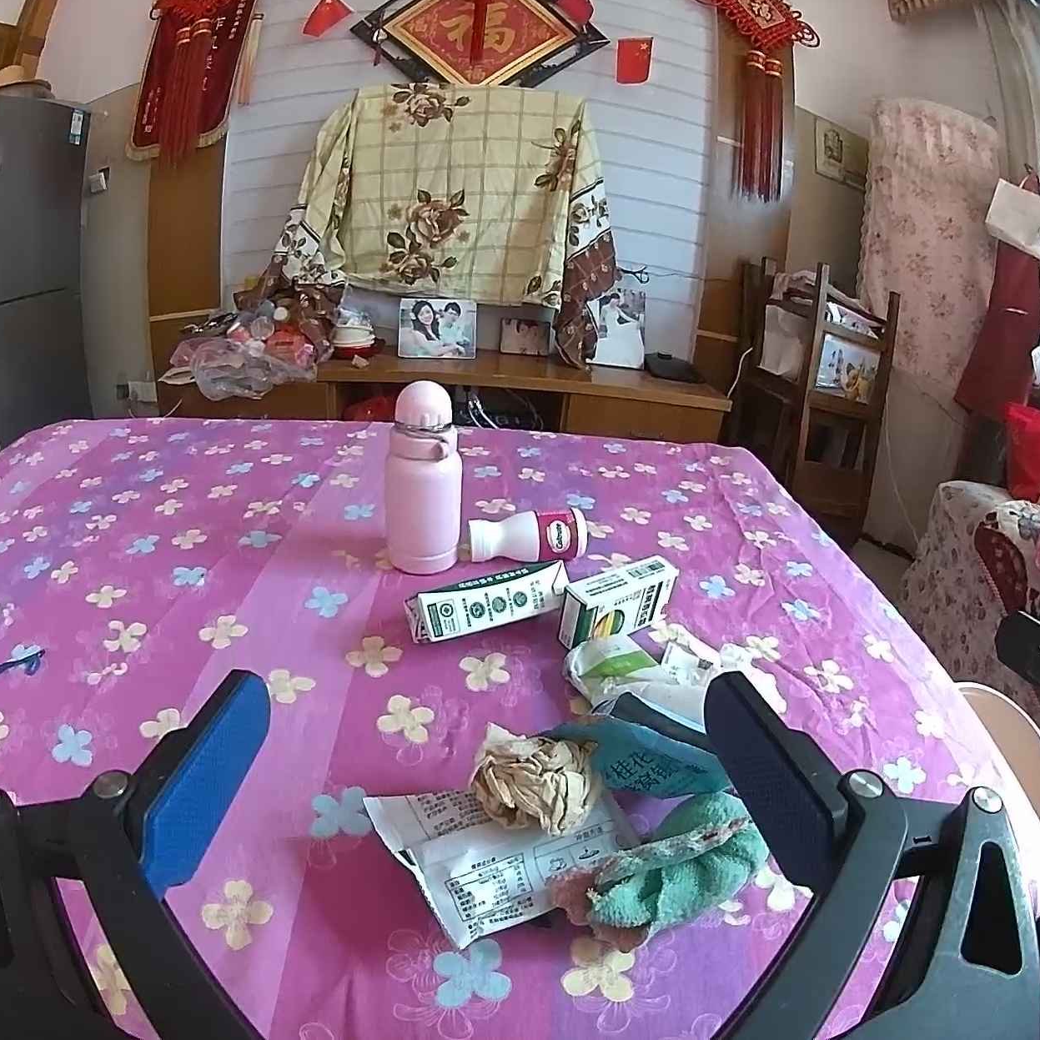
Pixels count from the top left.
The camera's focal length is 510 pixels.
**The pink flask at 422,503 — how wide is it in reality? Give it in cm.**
6.4 centimeters.

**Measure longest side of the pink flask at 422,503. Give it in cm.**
16.9 centimeters.

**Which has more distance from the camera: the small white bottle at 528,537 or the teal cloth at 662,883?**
The small white bottle.

